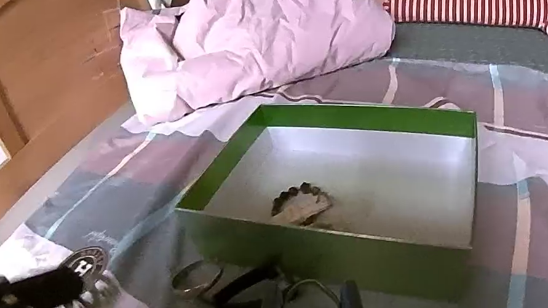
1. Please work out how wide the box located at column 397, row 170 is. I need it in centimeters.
About 29.8 cm.
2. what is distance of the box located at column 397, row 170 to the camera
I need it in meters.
About 0.451 m.
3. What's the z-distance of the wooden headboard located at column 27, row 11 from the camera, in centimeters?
About 46.6 cm.
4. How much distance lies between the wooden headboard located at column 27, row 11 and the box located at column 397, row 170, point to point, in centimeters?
About 67.6 cm.
